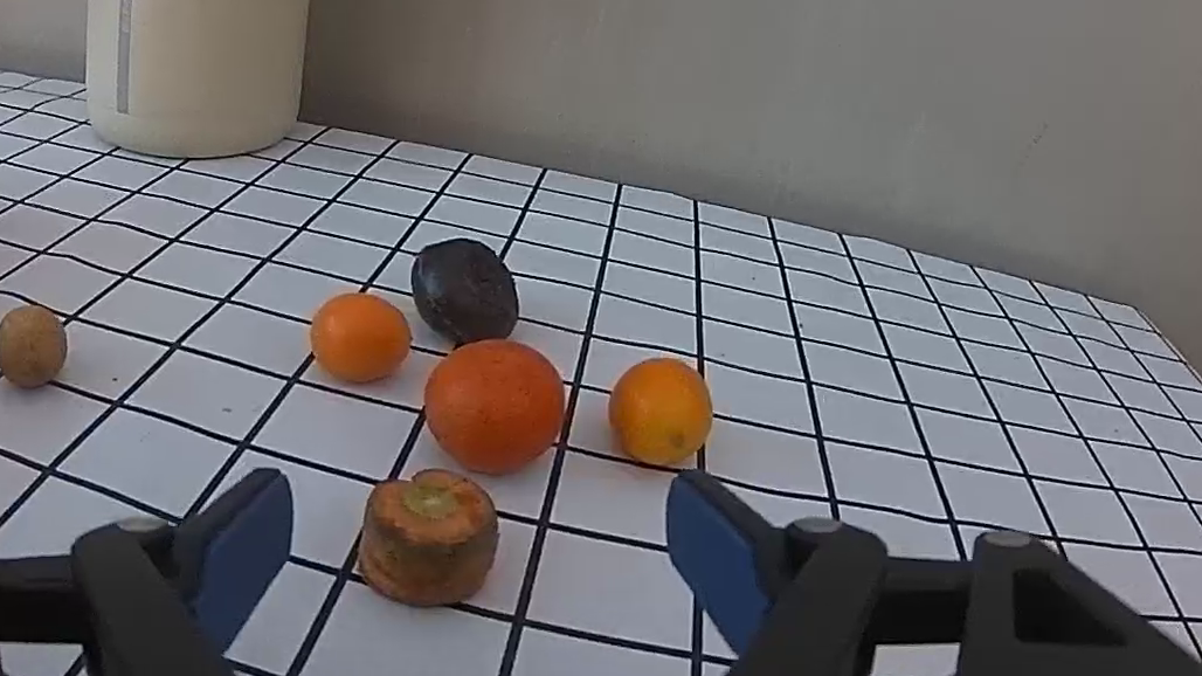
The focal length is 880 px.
[request] Drawing a vertical divider line midway between the orange fruit at [495, 395] and the small tan fruit at [34, 343], which side of it is the small tan fruit at [34, 343] on, right or left?
[reply] Left
[request] Of the small tan fruit at [34, 343] or the orange fruit at [495, 395], which would a right-moving sweep hit last?
[reply] The orange fruit
